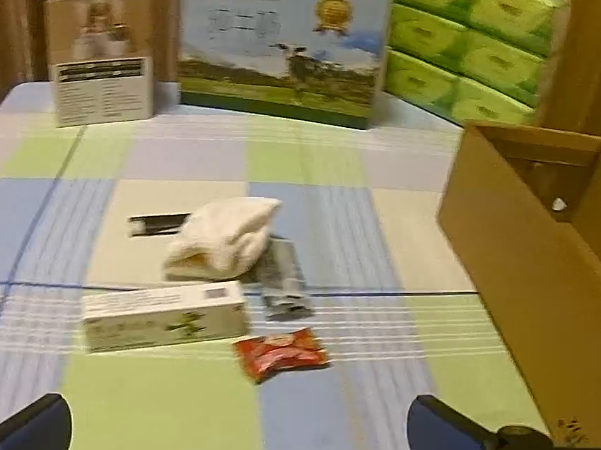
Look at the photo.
Look at the white rolled cloth @ (223, 240). Is the blue milk carton @ (283, 42) farther from the camera than that, or closer? Return JSON. Answer: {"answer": "farther"}
Pretend the robot grabs the white-brown carton @ (101, 49) and brings it to the red snack packet @ (281, 357). Does the gripper carry it left or right in the frame? Return JSON. Answer: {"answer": "right"}
The blue milk carton @ (283, 42) doesn't move, so does the long white-green box @ (163, 323) have to travel farther from the camera or closer to the camera to get to it? Return JSON. Answer: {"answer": "farther"}
The grey packet @ (287, 282) stays put; if you carried the long white-green box @ (163, 323) there, would you move it right or left across the image? Return JSON. Answer: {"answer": "right"}
The blue milk carton @ (283, 42) is the goal: which vertical direction on screen gets the grey packet @ (287, 282) there? Return JSON. Answer: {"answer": "up"}
If the white-brown carton @ (101, 49) is your reference, is the grey packet @ (287, 282) up or down in this image? Return JSON. Answer: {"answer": "down"}
In image coordinates, must the white rolled cloth @ (223, 240) move up or down to reach the red snack packet @ (281, 357)? Return JSON. Answer: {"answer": "down"}
